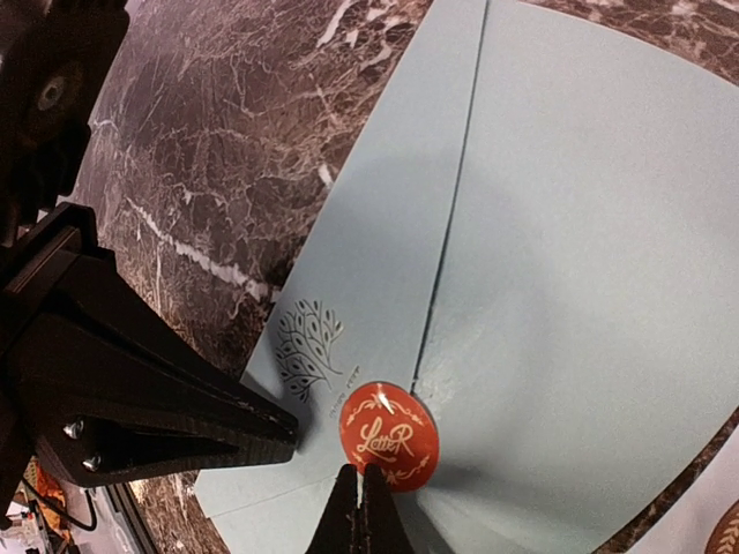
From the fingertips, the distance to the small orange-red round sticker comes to 16 mm.
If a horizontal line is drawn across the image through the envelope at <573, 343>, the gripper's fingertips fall below it.
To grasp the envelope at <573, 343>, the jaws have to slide right.
